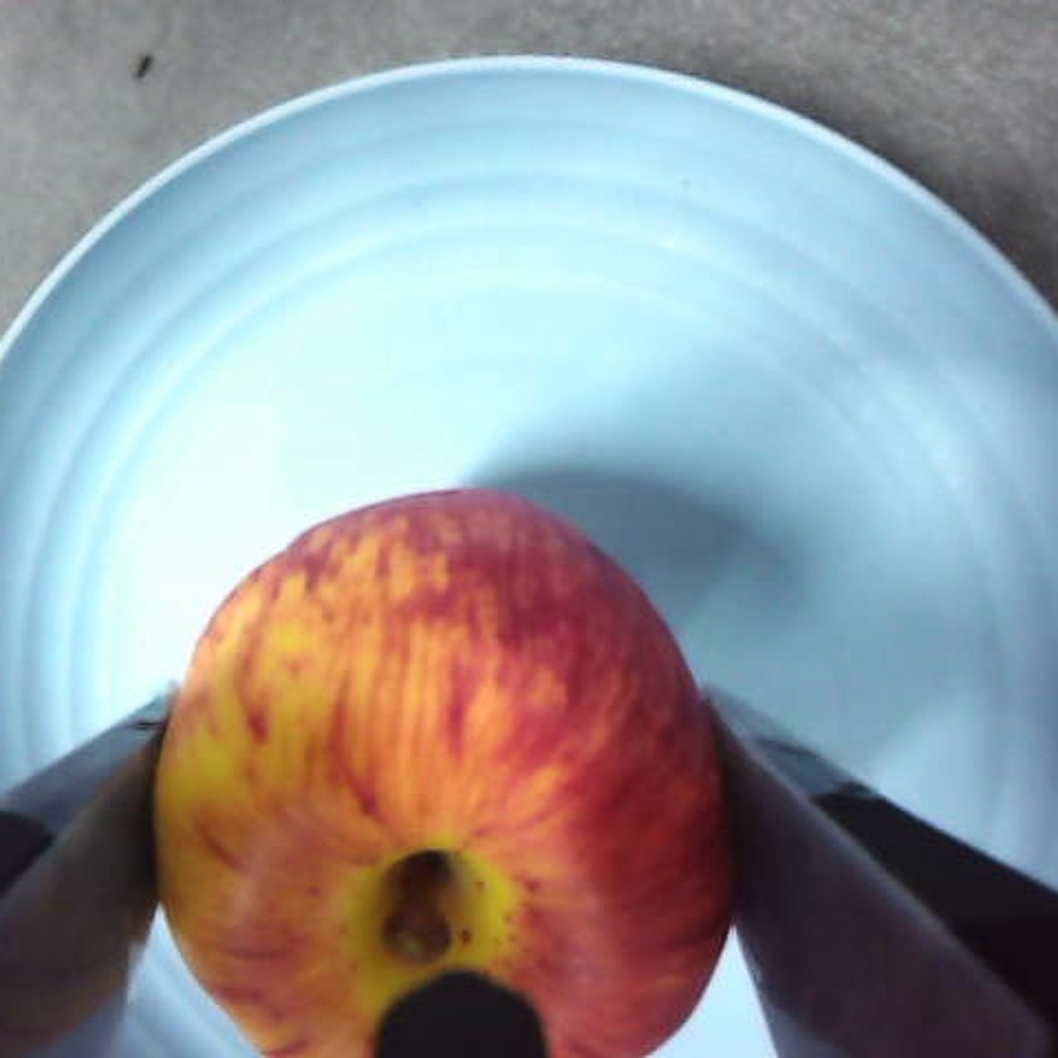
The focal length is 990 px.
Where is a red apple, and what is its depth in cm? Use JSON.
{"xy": [439, 761], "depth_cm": 9.7}
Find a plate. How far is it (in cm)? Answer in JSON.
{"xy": [627, 296], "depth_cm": 16.1}
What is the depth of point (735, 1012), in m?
0.159
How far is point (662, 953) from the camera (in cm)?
10.3
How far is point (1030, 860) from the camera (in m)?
0.150
